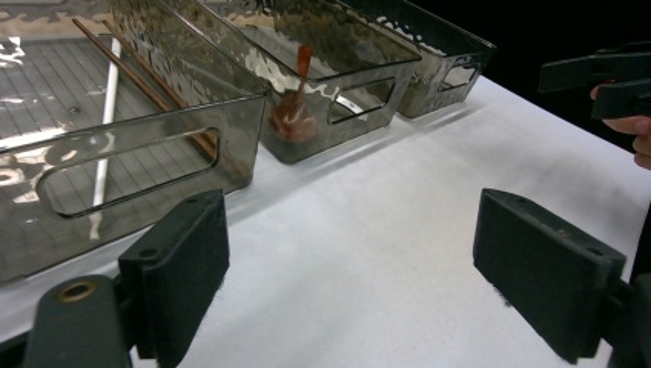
- Length of the straight line joining the spot at pixel (370, 144) and the spot at pixel (633, 249)? I need it in meters. Number only.
= 0.263
- I need to know which of the spot at pixel (370, 144) and the spot at pixel (350, 227) is farther from the camera.
= spot at pixel (370, 144)
- Determine the distance from the spot at pixel (105, 149) to the spot at pixel (264, 80). I need it in meters. Number only.
= 0.128
- I want to know how far the spot at pixel (633, 249) is from the camera. I need it in meters. Number only.
= 0.309
- Tell me how far into the scene the spot at pixel (105, 149) sits, measured from the camera. I need it in meters. Number only.
= 0.146
- How far back from the lens is the spot at pixel (244, 201)? I need it in meters. Number only.
= 0.232
